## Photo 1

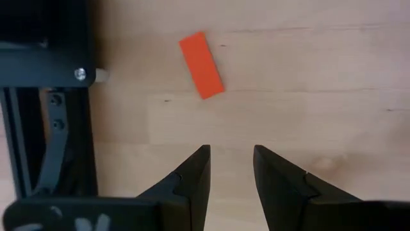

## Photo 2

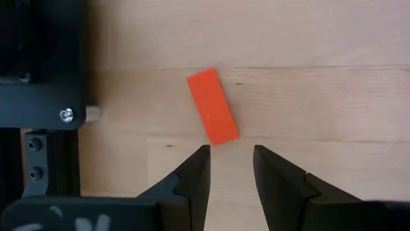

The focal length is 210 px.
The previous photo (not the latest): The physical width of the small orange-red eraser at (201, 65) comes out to 0.022 m.
